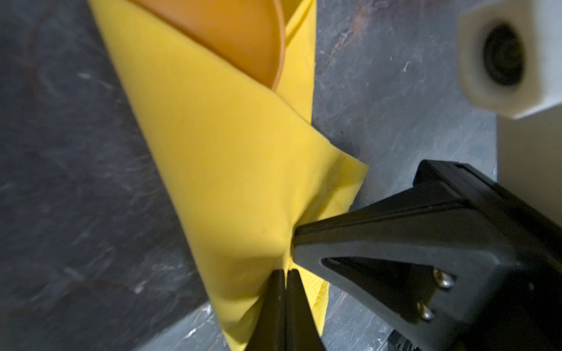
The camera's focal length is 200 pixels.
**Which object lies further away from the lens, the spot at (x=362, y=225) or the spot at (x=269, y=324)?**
The spot at (x=362, y=225)

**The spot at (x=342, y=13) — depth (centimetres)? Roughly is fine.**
9 cm

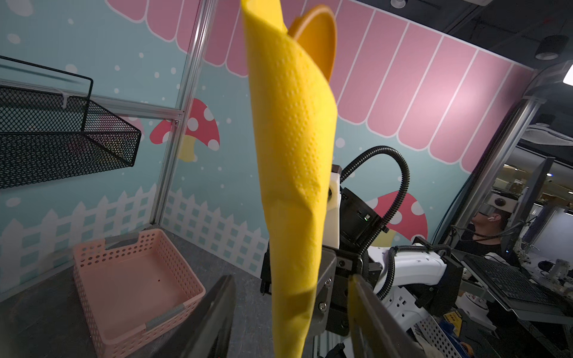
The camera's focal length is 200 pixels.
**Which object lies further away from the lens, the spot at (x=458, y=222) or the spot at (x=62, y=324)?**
The spot at (x=458, y=222)

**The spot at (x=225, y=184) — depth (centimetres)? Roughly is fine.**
78 cm

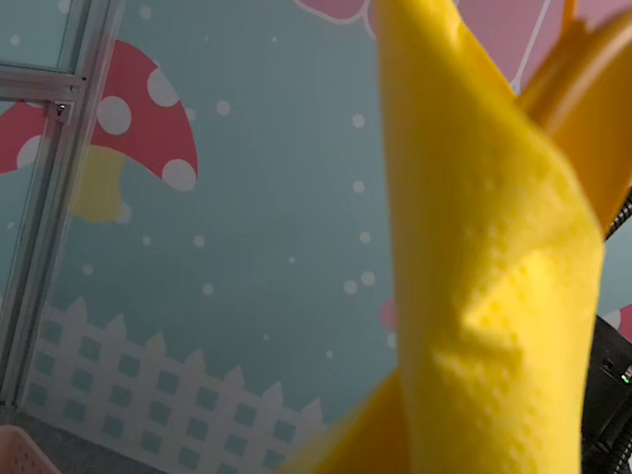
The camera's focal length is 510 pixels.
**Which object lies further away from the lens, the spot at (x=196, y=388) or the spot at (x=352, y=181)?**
The spot at (x=196, y=388)

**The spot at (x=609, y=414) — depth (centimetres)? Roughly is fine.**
21 cm

